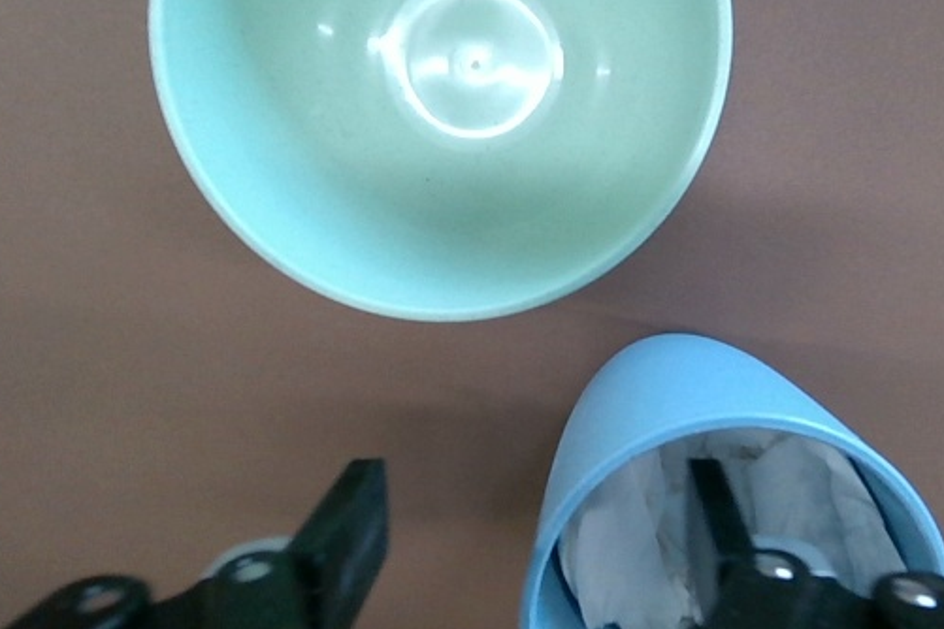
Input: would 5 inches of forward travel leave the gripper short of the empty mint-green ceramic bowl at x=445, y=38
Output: no
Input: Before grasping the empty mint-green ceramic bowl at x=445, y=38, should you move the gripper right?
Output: no
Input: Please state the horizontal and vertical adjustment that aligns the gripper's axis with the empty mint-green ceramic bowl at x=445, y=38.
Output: left 1.1 inches, then up 4.3 inches
